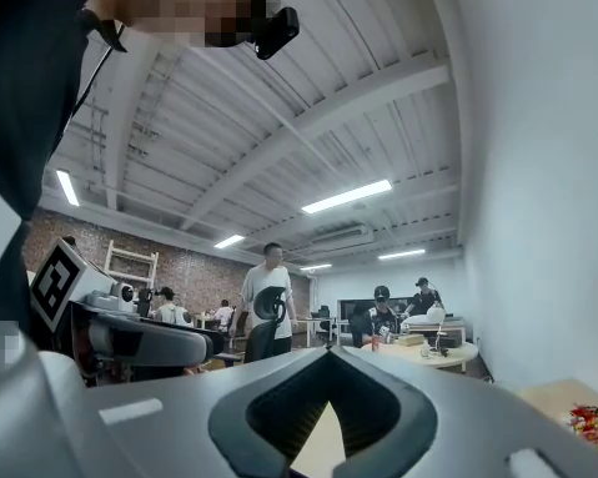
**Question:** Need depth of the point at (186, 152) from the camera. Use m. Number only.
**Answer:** 2.57

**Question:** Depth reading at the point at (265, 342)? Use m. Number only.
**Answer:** 0.87

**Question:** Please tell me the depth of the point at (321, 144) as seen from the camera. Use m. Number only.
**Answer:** 2.36

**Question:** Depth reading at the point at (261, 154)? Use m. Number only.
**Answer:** 2.22

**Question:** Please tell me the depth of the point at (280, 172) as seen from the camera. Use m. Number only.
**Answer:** 2.97

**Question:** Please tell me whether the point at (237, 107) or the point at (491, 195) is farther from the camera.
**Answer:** point at (237, 107)

